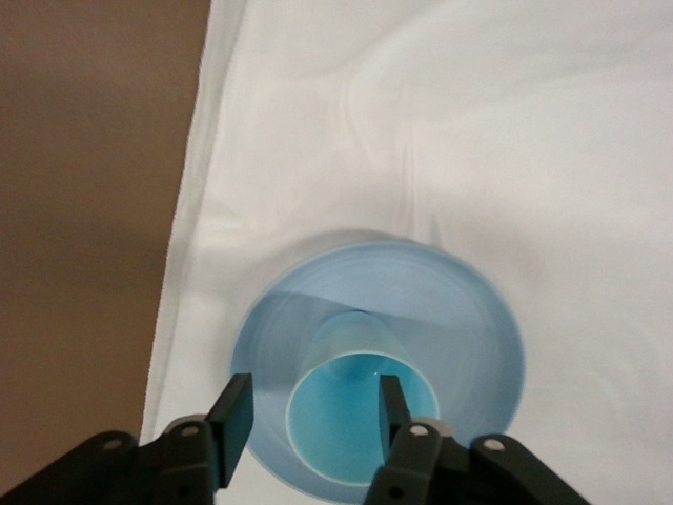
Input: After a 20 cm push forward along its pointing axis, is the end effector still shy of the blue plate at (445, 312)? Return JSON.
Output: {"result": false}
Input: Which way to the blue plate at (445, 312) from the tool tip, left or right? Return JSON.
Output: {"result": "right"}
